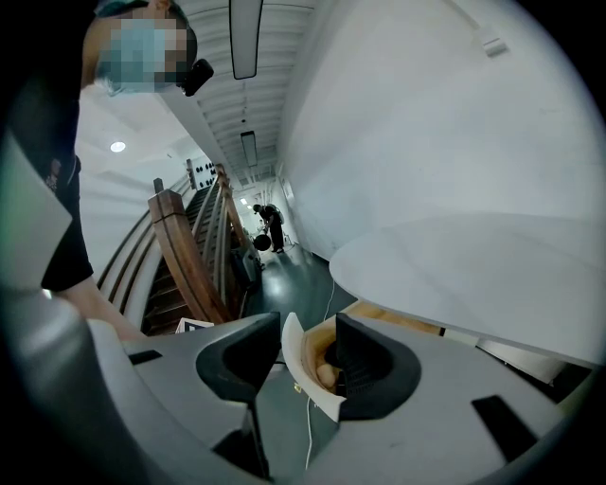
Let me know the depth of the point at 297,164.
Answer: 2.06 m.
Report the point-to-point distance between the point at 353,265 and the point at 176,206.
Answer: 0.96 m.
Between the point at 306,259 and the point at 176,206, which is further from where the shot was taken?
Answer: The point at 306,259.
